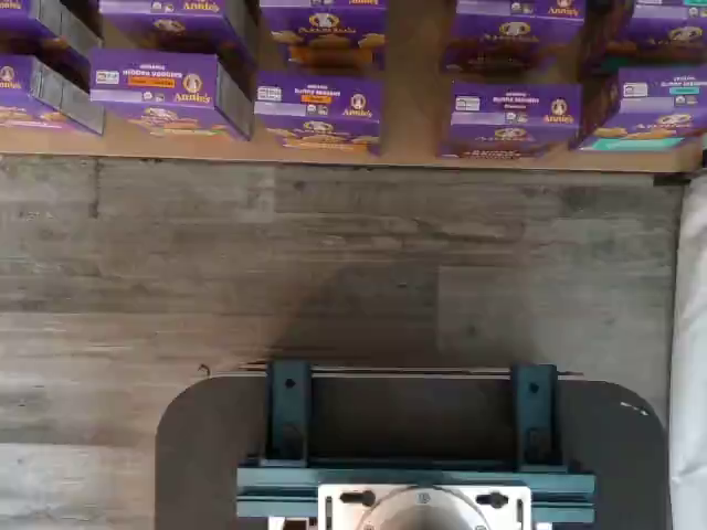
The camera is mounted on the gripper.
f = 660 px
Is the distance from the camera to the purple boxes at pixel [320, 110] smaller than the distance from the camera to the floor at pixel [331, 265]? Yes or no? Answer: yes
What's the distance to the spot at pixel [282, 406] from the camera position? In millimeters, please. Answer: 641
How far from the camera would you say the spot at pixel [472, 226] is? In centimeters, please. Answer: 99.3
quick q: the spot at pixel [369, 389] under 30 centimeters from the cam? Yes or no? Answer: no
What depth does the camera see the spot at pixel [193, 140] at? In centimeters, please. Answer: 94.4
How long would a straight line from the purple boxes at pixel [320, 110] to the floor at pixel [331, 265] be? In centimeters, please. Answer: 31.9
